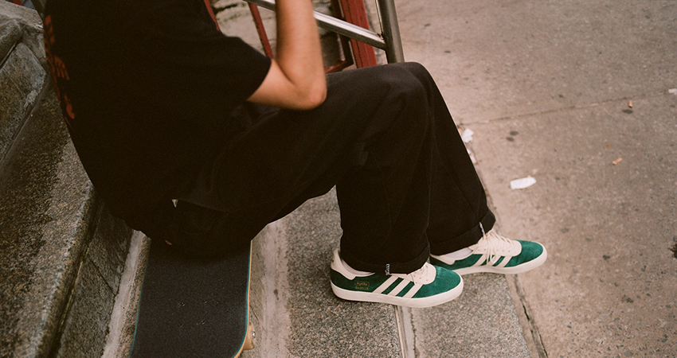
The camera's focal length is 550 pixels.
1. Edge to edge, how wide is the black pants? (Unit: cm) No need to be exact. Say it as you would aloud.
thirty-seven centimetres
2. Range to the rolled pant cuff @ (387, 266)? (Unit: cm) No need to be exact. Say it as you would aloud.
one hundred nineteen centimetres
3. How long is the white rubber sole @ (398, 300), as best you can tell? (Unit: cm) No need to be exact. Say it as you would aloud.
twenty-nine centimetres
